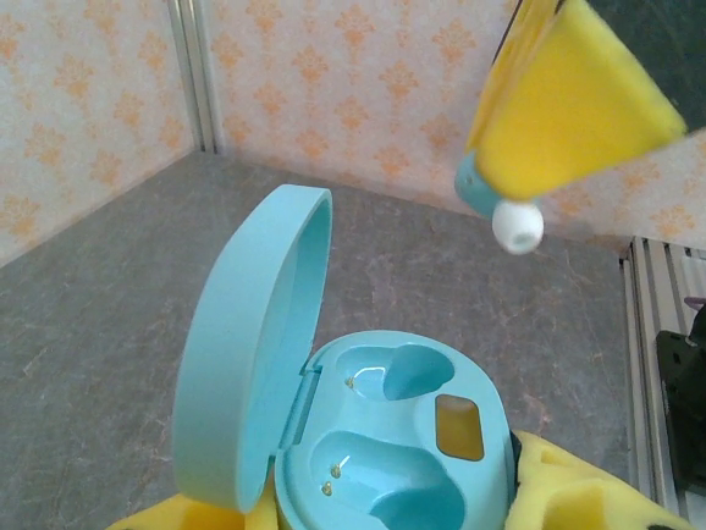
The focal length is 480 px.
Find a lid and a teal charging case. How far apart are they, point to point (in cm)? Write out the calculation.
Lid: at (248, 344), depth ≈ 5.1 cm
Teal charging case: at (381, 432), depth ≈ 8.3 cm
Gap in the image plane ≈ 2.3 cm
Depth gap = 8.3 - 5.1 = 3.2 cm
Straight-line distance = √(gap in the image plane² + depth gap²) = √(2.3² + 3.2²) = 3.9 cm
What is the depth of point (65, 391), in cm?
43.4
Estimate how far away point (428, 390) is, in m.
0.11
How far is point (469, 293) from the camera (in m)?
0.58
